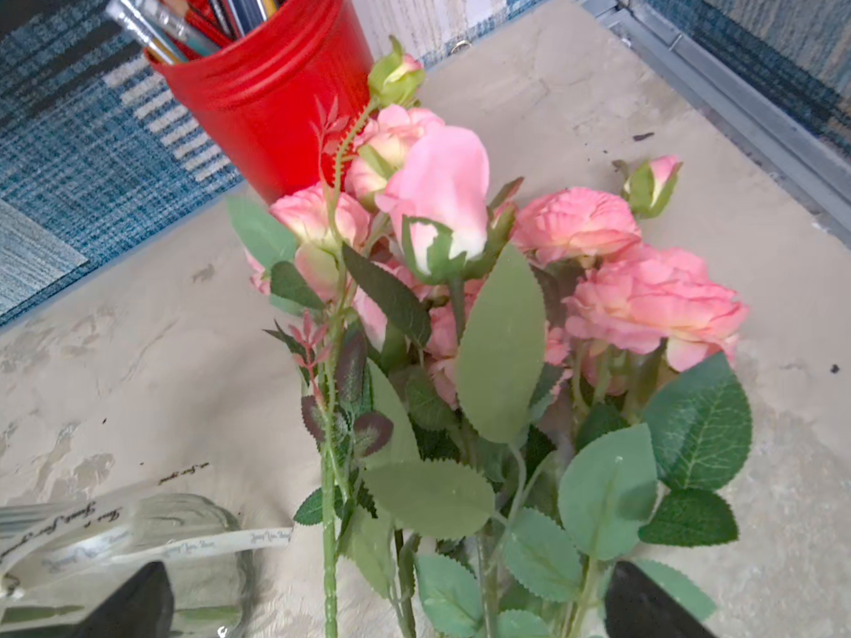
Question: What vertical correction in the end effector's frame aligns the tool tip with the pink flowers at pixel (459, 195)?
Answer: 6.1 centimeters up

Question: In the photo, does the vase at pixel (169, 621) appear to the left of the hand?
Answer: yes

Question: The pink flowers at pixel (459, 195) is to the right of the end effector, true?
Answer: yes

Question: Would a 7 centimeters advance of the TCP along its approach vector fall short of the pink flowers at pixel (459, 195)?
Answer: yes

